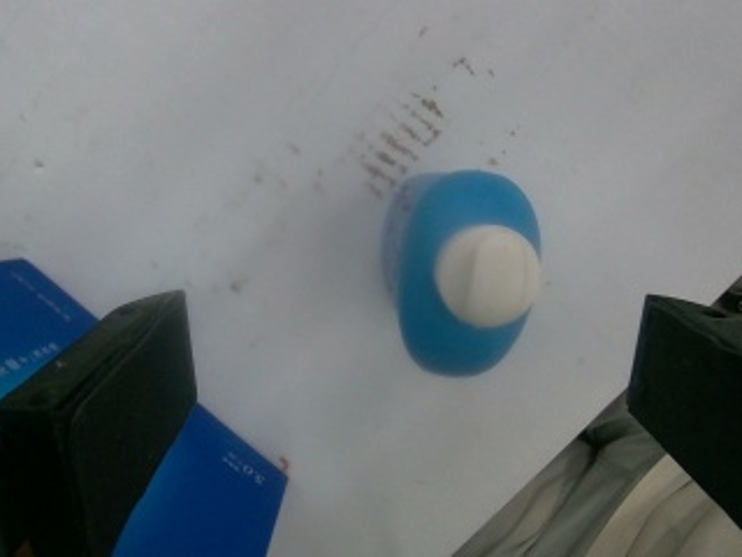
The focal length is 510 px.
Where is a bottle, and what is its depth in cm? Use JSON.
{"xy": [460, 254], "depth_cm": 15.4}
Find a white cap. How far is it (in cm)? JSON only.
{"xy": [488, 268], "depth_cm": 14.9}
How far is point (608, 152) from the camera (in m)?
0.337
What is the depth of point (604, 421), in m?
0.546
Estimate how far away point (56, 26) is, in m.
0.325
